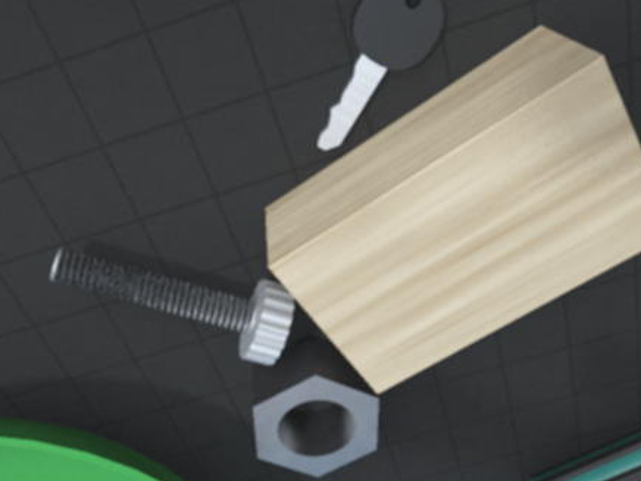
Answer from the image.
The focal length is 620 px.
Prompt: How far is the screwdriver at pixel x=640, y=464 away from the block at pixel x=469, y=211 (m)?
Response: 0.139 metres

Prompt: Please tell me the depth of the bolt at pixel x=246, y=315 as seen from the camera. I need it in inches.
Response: 7.0 inches

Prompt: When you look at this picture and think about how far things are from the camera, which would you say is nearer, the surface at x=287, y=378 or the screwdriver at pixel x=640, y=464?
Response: the surface at x=287, y=378

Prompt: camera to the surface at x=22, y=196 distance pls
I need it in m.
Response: 0.168 metres

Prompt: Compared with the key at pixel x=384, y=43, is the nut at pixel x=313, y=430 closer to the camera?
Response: no

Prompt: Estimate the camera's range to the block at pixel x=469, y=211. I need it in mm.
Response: 146 millimetres

